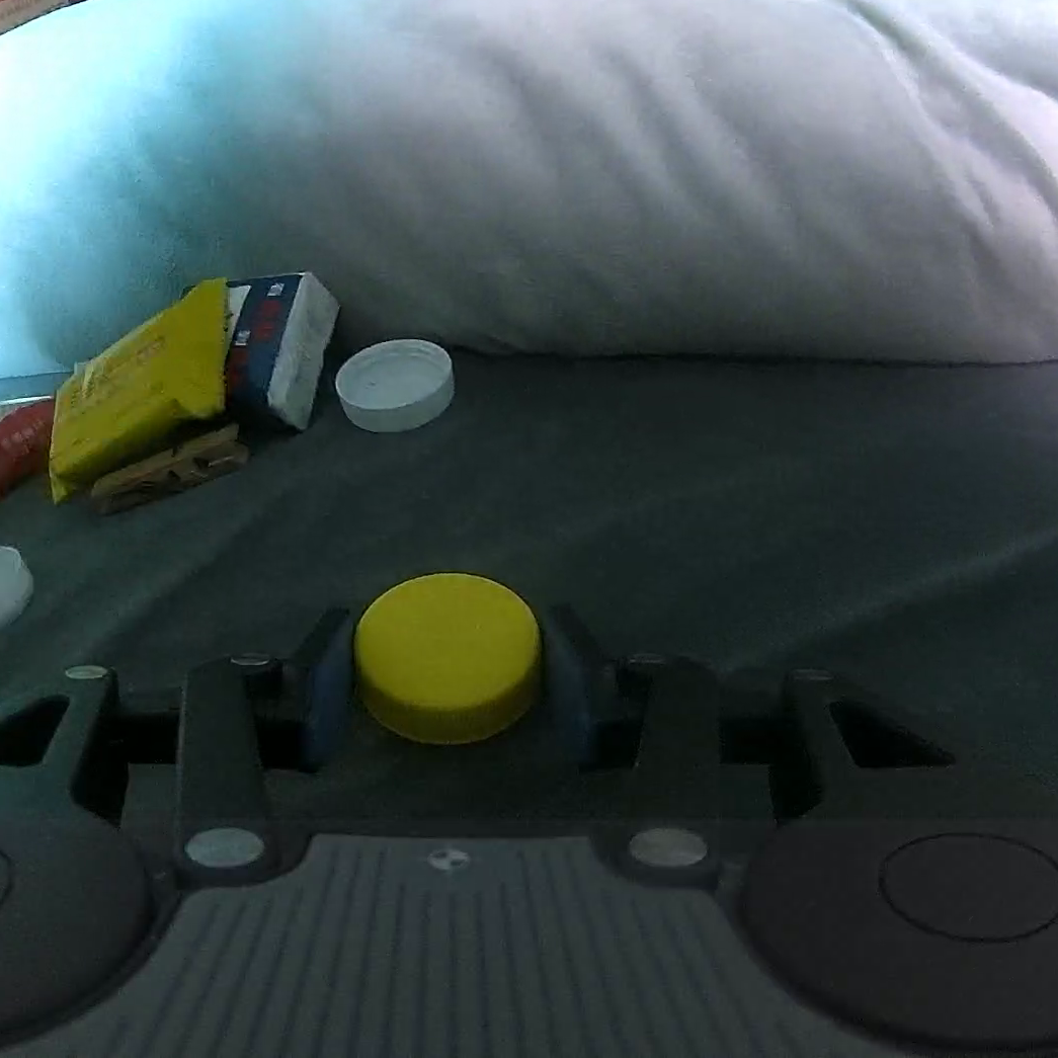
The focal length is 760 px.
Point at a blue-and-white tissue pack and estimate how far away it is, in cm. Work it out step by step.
Location: (280, 343)
Endpoints: (228, 350), (324, 354)
Size in pixels = √((324 − 228)² + (354 − 350)²) = 96 px
Real size ≈ 3.6 cm
Depth = focal length × real size / size in pixels = 760 × 3.6 / 96 = 28.5 cm
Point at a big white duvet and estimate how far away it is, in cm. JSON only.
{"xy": [544, 146], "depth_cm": 24.3}
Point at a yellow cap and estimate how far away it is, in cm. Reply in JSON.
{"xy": [448, 656], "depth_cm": 12.2}
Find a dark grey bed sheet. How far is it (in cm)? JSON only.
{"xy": [796, 552], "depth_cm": 19.2}
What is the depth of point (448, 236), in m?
0.27
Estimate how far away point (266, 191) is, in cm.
28.1
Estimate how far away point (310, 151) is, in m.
0.27
